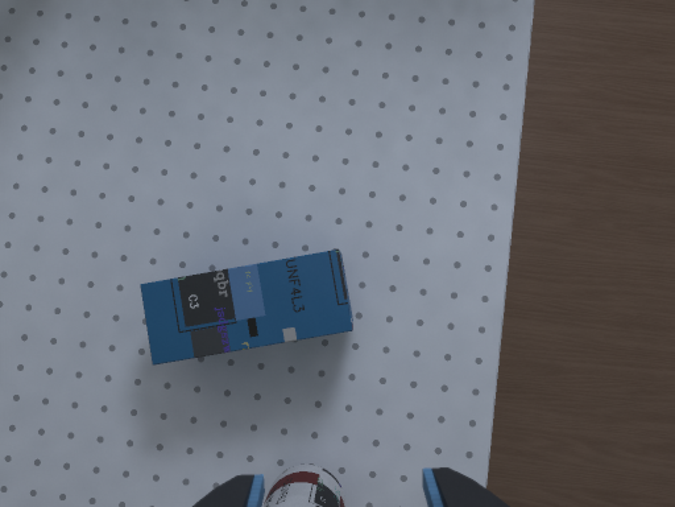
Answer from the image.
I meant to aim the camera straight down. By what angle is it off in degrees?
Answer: 3 deg
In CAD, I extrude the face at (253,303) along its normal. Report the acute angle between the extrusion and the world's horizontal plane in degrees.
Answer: 90 deg
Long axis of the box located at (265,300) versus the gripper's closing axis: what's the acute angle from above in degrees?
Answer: 8 deg
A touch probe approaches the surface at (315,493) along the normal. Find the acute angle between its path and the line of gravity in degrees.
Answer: 90 deg
